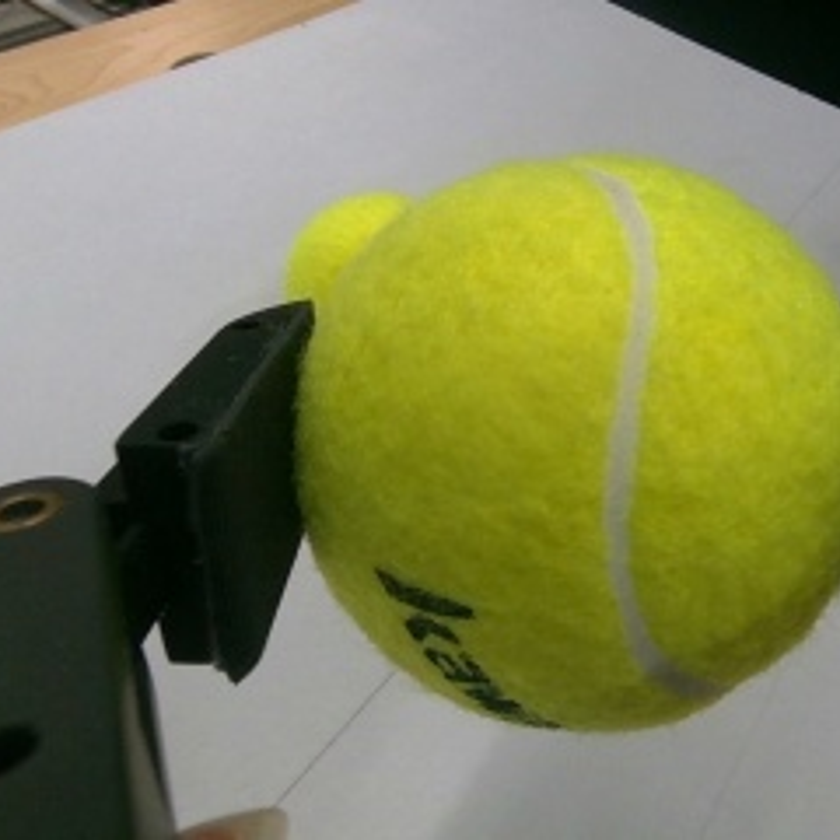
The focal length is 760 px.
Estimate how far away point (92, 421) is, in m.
0.252
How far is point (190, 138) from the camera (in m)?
0.360
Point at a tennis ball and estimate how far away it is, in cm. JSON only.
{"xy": [589, 400], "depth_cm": 5.8}
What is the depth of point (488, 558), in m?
0.061
